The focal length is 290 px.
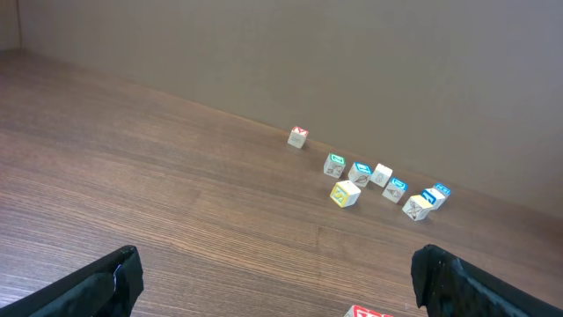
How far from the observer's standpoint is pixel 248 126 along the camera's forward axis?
0.585 metres

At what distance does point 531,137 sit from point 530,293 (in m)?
0.362

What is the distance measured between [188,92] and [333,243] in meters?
0.426

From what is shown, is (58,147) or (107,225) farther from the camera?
(58,147)

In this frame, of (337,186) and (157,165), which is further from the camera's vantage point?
(337,186)

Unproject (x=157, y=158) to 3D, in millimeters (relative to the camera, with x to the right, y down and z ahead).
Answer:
(-178, -2, 402)

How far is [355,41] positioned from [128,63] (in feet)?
1.474

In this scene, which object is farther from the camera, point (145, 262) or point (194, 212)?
point (194, 212)

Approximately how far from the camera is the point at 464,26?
510 mm

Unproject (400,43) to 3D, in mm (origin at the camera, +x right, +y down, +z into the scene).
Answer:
(219, -215, 529)

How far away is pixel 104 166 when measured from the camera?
353 millimetres

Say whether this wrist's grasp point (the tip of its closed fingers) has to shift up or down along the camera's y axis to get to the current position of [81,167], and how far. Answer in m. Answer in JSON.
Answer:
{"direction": "up", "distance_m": 0.024}

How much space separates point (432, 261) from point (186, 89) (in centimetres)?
58.9

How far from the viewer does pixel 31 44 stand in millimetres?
563

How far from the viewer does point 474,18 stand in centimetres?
50.2

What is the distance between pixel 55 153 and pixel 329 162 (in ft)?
1.298

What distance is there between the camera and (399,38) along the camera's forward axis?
1.720ft

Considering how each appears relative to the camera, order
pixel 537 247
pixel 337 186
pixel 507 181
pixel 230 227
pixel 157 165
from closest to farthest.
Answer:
pixel 230 227
pixel 157 165
pixel 337 186
pixel 537 247
pixel 507 181

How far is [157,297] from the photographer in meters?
0.240

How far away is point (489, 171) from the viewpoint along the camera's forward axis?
0.657 meters

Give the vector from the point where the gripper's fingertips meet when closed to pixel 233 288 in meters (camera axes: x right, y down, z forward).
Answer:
(-0.046, 0.089, 0.176)

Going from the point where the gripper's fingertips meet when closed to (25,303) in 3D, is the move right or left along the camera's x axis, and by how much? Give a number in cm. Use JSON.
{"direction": "left", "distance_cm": 5.2}

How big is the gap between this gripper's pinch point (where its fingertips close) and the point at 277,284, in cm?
21.5

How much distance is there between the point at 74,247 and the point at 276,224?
0.689 feet

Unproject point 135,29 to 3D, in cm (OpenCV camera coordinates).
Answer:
(-28.2, -24.7, 54.0)

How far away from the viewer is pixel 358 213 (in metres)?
0.442

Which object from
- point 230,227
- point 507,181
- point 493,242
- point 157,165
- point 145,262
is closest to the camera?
point 145,262
